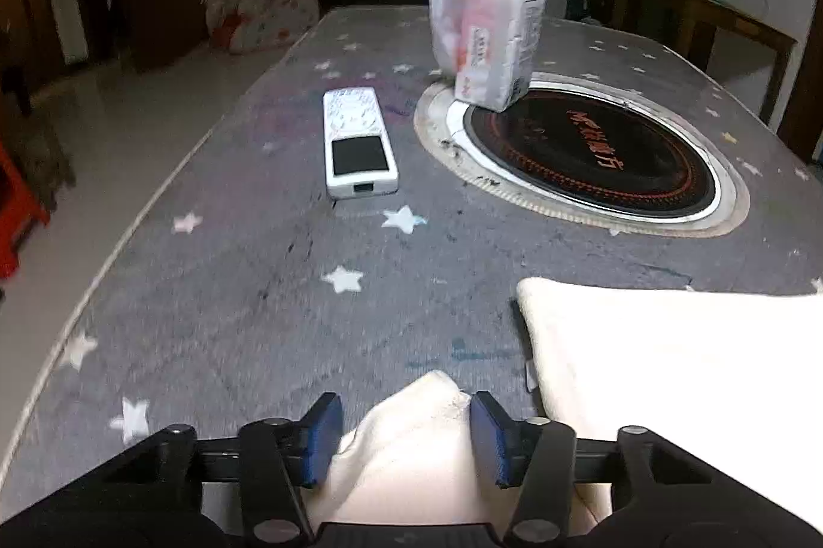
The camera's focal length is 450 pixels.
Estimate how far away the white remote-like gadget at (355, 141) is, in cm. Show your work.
Actual size ≈ 4.5 cm
Endpoints: (324, 145), (388, 138)
Apparent size = √((388 − 324)² + (145 − 138)²) = 64 px
Depth = focal length × actual size ÷ apparent size = 450 × 4.5 ÷ 64 = 31.6 cm
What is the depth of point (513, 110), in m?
0.39
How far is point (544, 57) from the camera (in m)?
0.53
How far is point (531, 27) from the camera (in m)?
0.34
